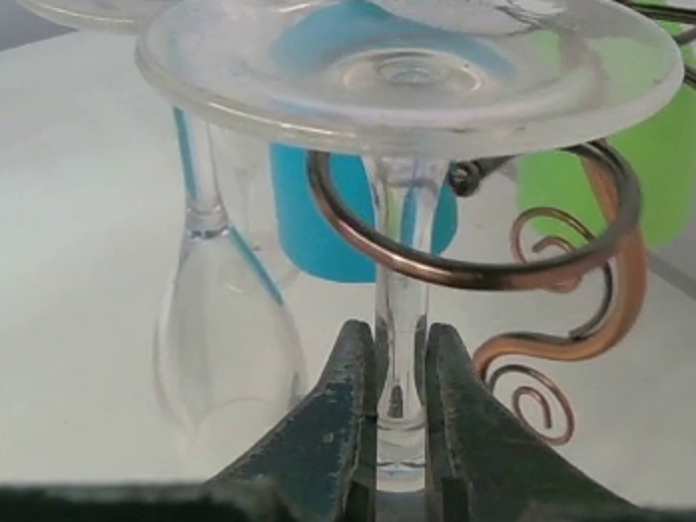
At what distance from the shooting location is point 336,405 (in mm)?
103

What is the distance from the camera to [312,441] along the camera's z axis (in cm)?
9.1

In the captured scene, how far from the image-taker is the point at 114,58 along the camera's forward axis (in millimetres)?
834

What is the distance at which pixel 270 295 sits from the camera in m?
0.260

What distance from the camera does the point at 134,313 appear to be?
0.556 m

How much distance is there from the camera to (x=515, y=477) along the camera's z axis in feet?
0.258

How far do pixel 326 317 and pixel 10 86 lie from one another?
44.2cm

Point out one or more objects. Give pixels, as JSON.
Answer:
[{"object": "wine glass", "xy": [409, 58]}, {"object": "hanging clear glass", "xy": [220, 331]}, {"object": "green glass", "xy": [655, 162]}]

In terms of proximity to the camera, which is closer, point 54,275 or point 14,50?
point 54,275

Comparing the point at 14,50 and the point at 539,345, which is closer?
the point at 539,345

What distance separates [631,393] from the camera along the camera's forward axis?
19.92 inches

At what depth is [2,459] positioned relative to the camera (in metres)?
0.468

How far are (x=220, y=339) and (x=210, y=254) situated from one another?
3.1 cm

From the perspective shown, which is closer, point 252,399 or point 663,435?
point 252,399

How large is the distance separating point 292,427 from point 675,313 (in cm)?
52.9

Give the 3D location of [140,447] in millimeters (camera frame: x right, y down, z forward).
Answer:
(-122, 110, 474)

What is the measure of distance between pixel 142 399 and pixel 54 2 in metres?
0.369

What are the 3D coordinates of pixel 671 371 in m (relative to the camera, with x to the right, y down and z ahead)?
(0.222, 0.076, 0.519)
